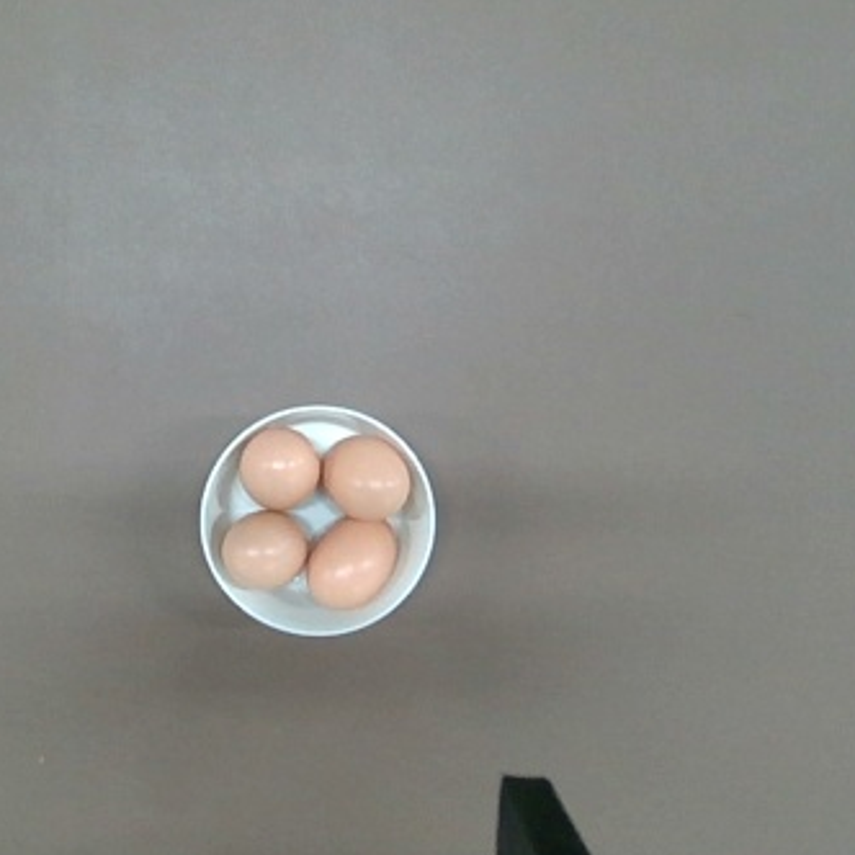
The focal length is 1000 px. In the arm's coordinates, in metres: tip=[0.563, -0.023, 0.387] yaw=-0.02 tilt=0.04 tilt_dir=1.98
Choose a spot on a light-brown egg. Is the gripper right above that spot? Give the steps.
Light-brown egg: at (276, 462)
Going straight down, the gripper lands at: (262, 497)
Error right in the image ≈ 0.008 m
Error up in the image ≈ 0.018 m
Image right, in the arm's axes = (cos(yaw), sin(yaw)) = (cos(-0.02), sin(-0.02)) = (1.000, -0.020)
Image up, in the arm's axes = (-sin(yaw), cos(yaw)) = (0.020, 1.000)
Move = error right · image right + error up · image up = 0.008 · (1.000, -0.020) + 0.018 · (0.020, 1.000) = (0.008, 0.018) m
New position = tip + move = (0.563, -0.023) + (0.008, 0.018) = (0.571, -0.005) m
Length of the move = √(0.008² + 0.018²) = 0.01970 m
Lined up (within 0.02 m)? 0.01970 < 0.02, so yes
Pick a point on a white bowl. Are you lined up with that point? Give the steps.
White bowl: at (287, 609)
Going straight down, the gripper lands at: (262, 497)
Error right in the image ≈ 0.012 m
Error up in the image ≈ -0.061 m
Image right, in the arm's axes = (cos(yaw), sin(yaw)) = (cos(-0.02), sin(-0.02)) = (1.000, -0.020)
Image up, in the arm's axes = (-sin(yaw), cos(yaw)) = (0.020, 1.000)
Move = error right · image right + error up · image up = 0.012 · (1.000, -0.020) + (-0.061) · (0.020, 1.000) = (0.011, -0.061) m
New position = tip + move = (0.563, -0.023) + (0.011, -0.061) = (0.574, -0.084) m
Length of the move = √(0.011² + (-0.061)²) = 0.062 m
Lined up (within 0.02 m)? 0.062 ≥ 0.02, so no
